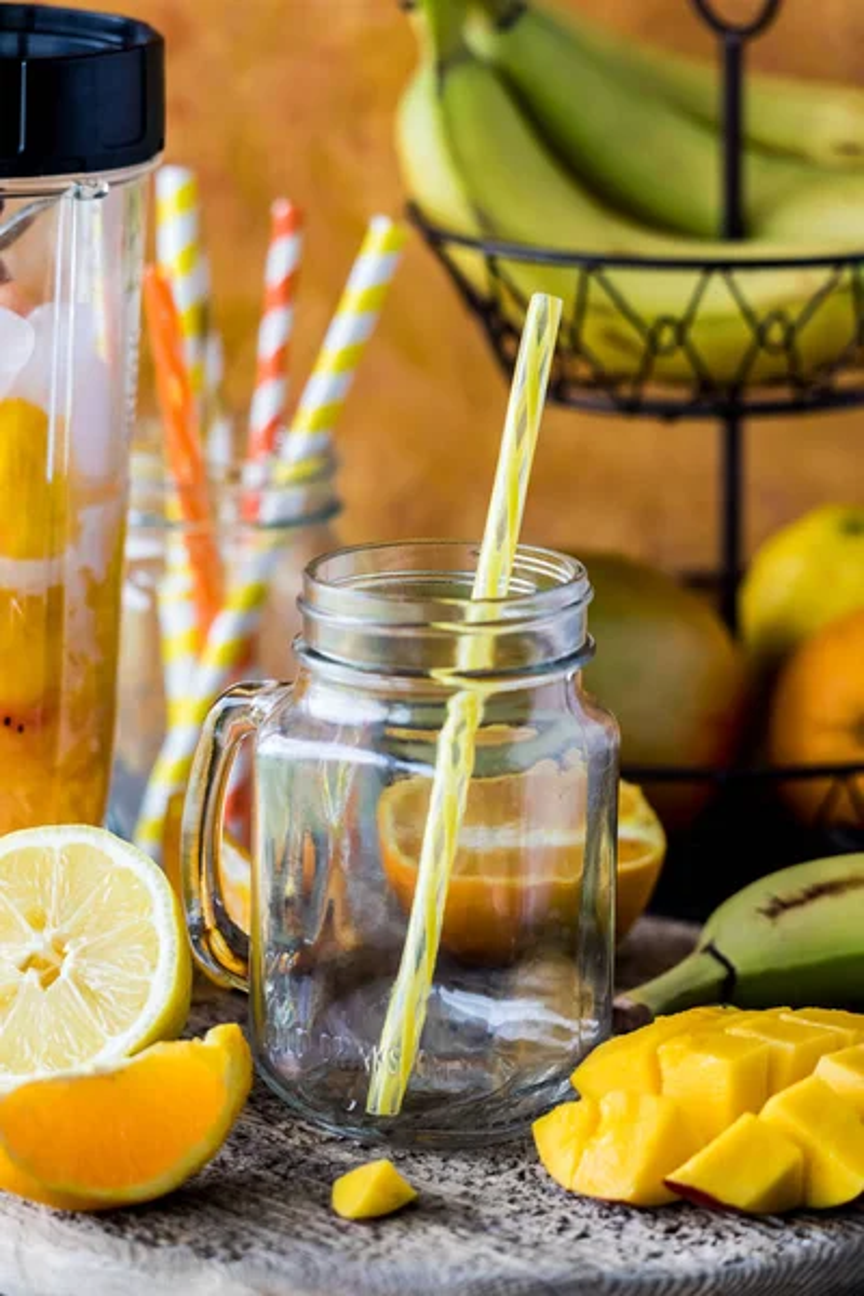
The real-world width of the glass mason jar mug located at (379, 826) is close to 3.8 inches.
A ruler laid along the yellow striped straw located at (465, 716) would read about 7.1 inches.
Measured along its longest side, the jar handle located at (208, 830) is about 2.6 inches.
